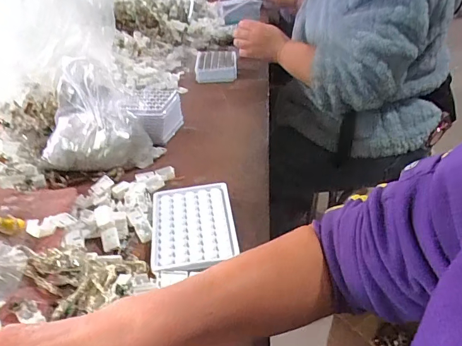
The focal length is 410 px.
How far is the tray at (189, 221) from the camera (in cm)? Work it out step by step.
Edge pixels: (195, 186), (195, 270)
Real size ≈ 9.9 cm
Apparent size = 270 - 186 = 84 px
Distance from the camera = focal length * real size / apparent size = 410 * 9.9 / 84 = 48.3 cm
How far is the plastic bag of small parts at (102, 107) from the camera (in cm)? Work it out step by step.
Edge pixels: (42, 151), (164, 151)
Real size ≈ 17.5 cm
Apparent size = 164 - 42 = 122 px
Distance from the camera = focal length * real size / apparent size = 410 * 17.5 / 122 = 58.8 cm
